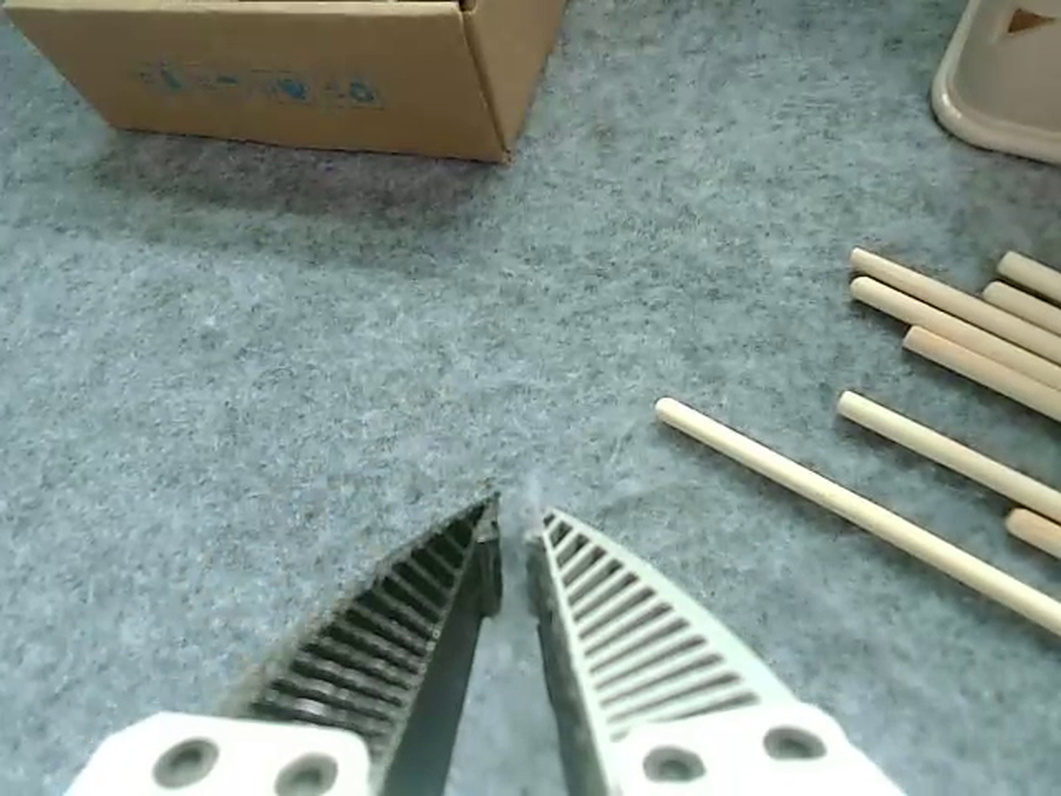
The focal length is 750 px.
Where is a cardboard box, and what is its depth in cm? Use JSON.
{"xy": [334, 40], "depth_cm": 18.9}
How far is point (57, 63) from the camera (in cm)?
22.4
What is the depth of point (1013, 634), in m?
0.146
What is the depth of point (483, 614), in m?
0.127
